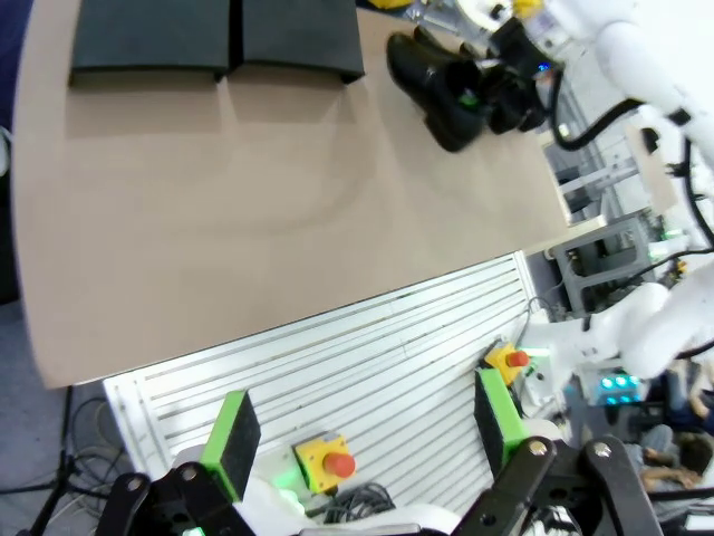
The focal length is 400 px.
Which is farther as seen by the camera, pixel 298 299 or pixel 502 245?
pixel 502 245

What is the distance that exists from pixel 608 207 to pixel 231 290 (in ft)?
11.10

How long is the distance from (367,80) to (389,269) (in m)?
0.36

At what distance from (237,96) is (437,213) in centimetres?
40.2

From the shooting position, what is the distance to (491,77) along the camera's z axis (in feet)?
1.72

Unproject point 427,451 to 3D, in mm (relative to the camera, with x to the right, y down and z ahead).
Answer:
(136, 361, 766)

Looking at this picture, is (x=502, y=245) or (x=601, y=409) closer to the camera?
(x=502, y=245)

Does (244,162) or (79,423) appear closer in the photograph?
(244,162)

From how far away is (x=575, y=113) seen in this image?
3.31 m

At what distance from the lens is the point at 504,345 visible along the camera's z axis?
0.90 m

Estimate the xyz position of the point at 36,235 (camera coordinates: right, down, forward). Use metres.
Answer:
(-0.367, -0.045, 0.350)

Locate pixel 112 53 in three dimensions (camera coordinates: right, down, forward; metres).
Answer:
(-0.300, -0.267, 0.369)

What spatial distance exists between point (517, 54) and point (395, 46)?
0.782 feet

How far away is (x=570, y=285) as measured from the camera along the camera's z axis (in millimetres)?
2602

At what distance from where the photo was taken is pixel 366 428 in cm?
70.1

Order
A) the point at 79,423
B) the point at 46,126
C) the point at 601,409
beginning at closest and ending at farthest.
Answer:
the point at 46,126 < the point at 79,423 < the point at 601,409

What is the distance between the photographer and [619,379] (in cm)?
244.7

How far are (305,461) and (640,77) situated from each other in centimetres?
71.0

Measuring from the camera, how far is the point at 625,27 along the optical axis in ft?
1.20

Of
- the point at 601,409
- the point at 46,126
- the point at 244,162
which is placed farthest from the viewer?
the point at 601,409

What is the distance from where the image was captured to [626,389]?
2386mm

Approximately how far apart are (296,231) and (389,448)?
44.6 cm

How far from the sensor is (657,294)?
0.72 metres
